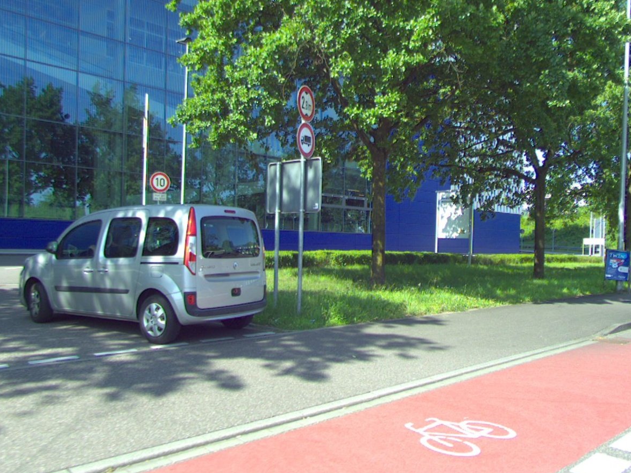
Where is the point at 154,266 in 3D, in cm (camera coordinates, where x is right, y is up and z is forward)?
(-206, -37, 678)

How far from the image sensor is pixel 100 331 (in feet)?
24.8

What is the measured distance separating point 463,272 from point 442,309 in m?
12.5

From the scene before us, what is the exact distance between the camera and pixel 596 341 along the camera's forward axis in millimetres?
8664

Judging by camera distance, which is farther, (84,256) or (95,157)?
(95,157)

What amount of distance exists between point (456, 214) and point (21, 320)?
25138mm

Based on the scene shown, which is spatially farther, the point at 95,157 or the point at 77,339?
the point at 95,157

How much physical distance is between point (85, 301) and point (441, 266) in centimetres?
1993

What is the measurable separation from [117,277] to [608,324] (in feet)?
28.1

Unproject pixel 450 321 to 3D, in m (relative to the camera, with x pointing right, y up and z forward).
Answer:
(2.41, -1.46, 9.57)

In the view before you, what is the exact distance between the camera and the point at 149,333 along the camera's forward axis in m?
6.87

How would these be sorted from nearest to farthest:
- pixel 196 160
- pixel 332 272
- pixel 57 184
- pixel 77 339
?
1. pixel 77 339
2. pixel 332 272
3. pixel 57 184
4. pixel 196 160

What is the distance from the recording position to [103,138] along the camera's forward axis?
152 ft

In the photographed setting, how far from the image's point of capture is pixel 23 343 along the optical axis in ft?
21.4

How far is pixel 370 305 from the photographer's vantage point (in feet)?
33.3

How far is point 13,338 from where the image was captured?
22.5ft

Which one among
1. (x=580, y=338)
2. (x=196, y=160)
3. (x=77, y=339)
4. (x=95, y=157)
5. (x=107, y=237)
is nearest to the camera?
(x=77, y=339)

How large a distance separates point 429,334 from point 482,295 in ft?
17.2

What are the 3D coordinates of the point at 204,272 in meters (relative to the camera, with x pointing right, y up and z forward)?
(-1.39, -0.43, 6.64)

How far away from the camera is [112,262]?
718cm

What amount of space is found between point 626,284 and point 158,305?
53.1 ft

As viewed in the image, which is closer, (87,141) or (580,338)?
(580,338)

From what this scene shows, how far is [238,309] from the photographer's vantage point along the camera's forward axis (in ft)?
23.0
